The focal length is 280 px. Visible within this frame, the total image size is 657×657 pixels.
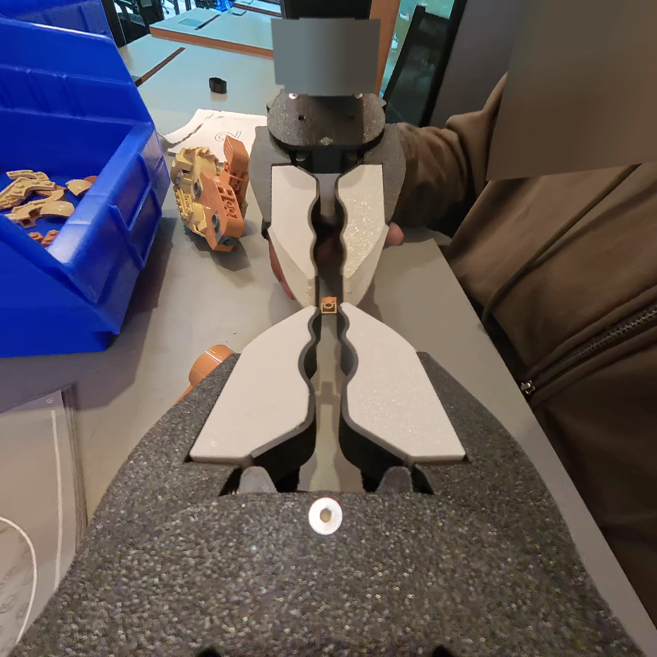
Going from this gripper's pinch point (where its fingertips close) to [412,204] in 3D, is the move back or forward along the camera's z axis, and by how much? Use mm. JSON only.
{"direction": "forward", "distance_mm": 177}

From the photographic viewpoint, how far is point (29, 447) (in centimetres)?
14.5

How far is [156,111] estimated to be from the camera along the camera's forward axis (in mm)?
468

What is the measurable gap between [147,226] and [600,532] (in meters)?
0.376

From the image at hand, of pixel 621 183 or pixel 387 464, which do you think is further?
pixel 621 183

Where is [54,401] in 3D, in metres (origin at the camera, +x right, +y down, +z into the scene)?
(-0.158, 0.042, 0.159)

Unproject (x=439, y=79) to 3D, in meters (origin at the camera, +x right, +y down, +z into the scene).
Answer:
(0.271, -0.607, 0.672)

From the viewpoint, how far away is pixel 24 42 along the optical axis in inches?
7.83

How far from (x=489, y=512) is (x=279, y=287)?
22.5 centimetres

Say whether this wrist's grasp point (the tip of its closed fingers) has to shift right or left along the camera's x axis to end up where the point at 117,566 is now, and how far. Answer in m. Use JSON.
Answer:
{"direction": "left", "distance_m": 0.033}

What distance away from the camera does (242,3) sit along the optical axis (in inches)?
144.39

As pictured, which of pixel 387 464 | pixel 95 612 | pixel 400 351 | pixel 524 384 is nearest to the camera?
pixel 95 612

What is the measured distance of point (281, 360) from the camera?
92 millimetres

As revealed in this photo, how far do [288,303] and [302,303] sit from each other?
94 millimetres

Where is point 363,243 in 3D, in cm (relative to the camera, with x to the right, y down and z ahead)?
(1.9, -4.6, 14.9)

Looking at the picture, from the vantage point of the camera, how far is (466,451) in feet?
0.211

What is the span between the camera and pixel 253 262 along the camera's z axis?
0.880ft

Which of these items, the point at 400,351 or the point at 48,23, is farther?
the point at 48,23

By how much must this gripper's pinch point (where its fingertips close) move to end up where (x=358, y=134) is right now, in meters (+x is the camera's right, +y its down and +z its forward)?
(0.018, -0.105, 0.020)

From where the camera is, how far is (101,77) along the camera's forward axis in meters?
0.219

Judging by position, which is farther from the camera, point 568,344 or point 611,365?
point 568,344

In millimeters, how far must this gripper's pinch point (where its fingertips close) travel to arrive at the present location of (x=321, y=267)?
142

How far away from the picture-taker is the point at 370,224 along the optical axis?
153 mm

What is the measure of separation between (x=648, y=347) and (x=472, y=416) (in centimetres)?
14.1

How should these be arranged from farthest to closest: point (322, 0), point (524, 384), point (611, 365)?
point (524, 384)
point (611, 365)
point (322, 0)

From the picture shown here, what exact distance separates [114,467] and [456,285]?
0.312m

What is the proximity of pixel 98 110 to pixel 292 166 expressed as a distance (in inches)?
8.09
